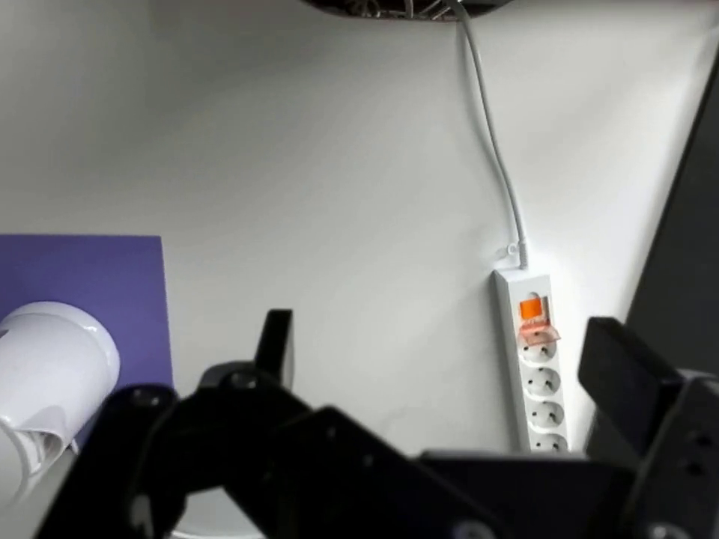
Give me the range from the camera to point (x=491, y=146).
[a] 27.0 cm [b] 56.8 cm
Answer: [b] 56.8 cm
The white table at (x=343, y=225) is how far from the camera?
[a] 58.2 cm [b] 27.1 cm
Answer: [a] 58.2 cm
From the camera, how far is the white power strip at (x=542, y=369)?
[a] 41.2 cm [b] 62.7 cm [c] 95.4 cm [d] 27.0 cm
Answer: [b] 62.7 cm
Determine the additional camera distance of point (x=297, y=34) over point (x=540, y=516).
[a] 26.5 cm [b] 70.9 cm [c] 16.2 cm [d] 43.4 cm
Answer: [d] 43.4 cm
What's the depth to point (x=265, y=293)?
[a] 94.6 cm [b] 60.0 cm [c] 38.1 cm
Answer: [b] 60.0 cm
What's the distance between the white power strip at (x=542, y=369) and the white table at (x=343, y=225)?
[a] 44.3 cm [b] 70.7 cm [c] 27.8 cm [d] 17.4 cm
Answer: [c] 27.8 cm
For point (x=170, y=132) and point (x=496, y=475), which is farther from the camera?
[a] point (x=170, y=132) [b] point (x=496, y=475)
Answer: [a] point (x=170, y=132)
